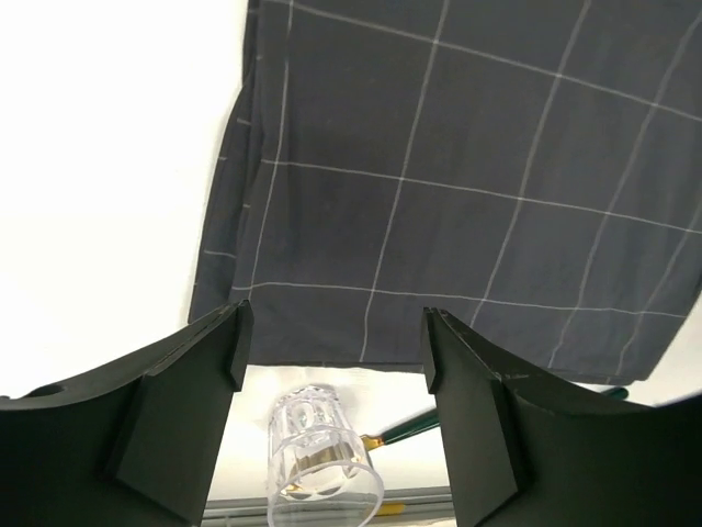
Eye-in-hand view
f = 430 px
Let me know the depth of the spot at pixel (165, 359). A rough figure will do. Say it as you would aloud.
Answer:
Four inches
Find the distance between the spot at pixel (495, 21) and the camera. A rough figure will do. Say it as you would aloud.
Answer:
Eleven inches
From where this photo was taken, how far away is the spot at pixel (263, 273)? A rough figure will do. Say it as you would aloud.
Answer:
Twelve inches
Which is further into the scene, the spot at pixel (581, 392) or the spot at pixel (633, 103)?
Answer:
The spot at pixel (633, 103)
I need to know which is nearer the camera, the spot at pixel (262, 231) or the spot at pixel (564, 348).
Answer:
The spot at pixel (262, 231)
